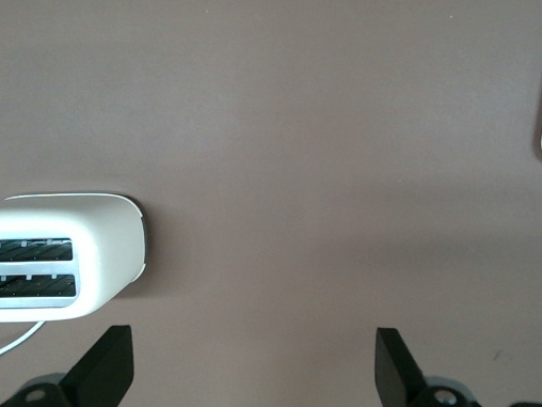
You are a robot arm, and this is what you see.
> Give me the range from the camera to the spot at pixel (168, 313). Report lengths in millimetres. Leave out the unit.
636
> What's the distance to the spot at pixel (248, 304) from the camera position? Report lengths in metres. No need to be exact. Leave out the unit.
0.63
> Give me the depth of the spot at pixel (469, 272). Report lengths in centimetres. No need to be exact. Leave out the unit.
62
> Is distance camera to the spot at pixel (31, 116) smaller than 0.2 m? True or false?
False
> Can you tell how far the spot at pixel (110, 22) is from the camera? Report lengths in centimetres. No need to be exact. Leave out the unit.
58
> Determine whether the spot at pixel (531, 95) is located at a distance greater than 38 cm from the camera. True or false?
True
